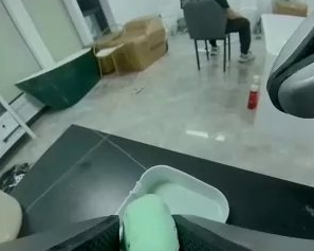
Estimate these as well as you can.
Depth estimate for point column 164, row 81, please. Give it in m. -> 2.008 m.
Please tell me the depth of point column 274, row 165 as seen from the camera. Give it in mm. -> 886 mm.
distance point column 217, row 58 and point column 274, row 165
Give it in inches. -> 70.2 in.
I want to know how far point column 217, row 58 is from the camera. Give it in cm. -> 219.6 cm.
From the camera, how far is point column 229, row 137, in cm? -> 114.8 cm.
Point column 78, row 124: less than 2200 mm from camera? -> Yes.
